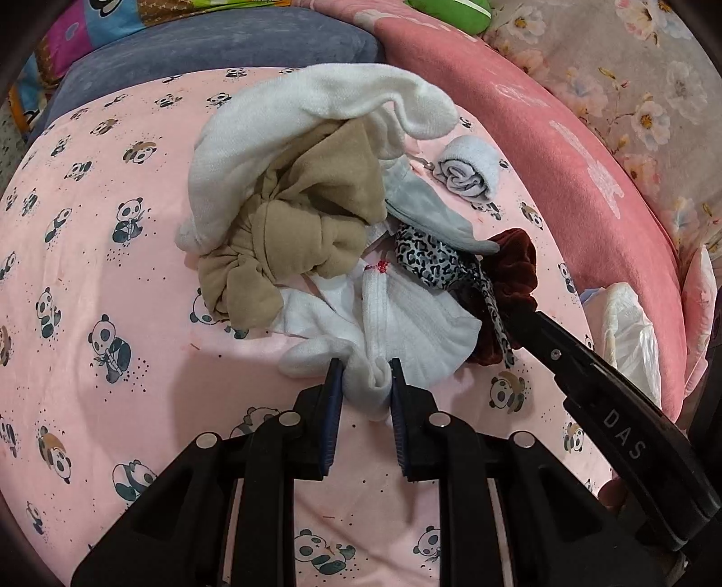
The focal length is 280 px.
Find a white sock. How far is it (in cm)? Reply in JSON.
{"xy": [406, 334], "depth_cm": 13.1}
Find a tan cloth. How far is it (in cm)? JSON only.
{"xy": [293, 235], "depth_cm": 10.4}
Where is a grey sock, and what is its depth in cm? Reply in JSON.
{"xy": [424, 211], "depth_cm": 15.8}
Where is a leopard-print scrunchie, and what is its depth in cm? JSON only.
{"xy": [429, 262], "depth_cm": 13.8}
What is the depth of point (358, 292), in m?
0.139
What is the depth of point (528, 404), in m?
0.162
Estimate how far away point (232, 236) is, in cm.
10.6
